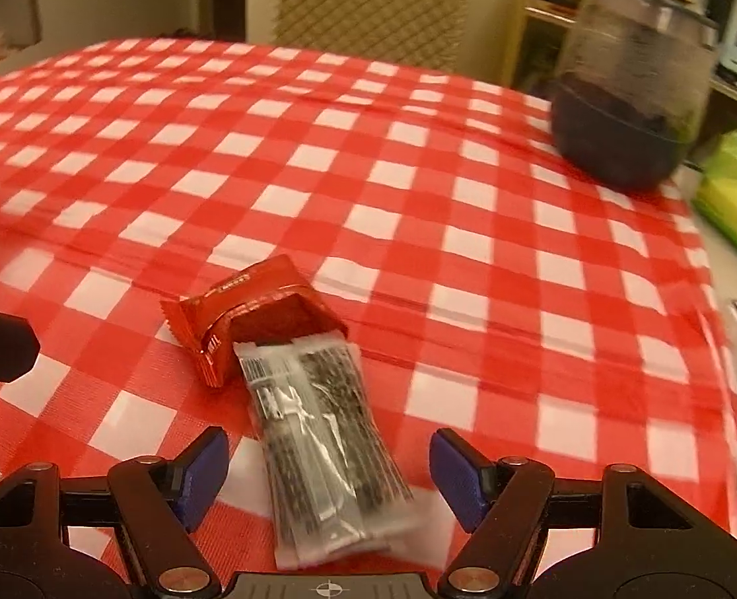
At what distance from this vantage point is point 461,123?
15.25 inches

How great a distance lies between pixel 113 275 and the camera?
0.728ft

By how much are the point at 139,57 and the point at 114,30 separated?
2305 mm

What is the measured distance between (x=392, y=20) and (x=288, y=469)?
1.038 meters

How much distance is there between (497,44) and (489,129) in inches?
35.63

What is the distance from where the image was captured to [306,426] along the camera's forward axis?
0.513 ft

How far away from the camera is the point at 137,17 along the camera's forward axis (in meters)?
2.246

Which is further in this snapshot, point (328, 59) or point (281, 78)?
point (328, 59)

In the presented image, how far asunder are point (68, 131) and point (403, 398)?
0.343 meters

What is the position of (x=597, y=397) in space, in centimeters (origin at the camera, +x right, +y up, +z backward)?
(10.3, -4.3, -20.1)

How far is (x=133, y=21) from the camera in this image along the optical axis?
7.326 ft

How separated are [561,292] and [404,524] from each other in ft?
0.524

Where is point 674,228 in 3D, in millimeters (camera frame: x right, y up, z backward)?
(233, 55, -321)

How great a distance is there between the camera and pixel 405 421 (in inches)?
7.29

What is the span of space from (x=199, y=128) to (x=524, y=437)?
1.002 ft

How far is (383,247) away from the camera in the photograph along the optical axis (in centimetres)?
25.9

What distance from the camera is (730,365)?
214 mm

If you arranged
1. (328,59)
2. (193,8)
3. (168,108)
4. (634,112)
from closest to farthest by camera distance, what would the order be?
(634,112)
(168,108)
(328,59)
(193,8)

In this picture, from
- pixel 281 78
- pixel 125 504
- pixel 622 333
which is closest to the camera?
pixel 125 504

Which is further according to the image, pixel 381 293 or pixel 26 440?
pixel 381 293

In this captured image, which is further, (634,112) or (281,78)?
(281,78)

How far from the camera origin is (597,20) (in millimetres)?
301

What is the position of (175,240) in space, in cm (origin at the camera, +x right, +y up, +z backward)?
(-10.1, 3.2, -24.5)
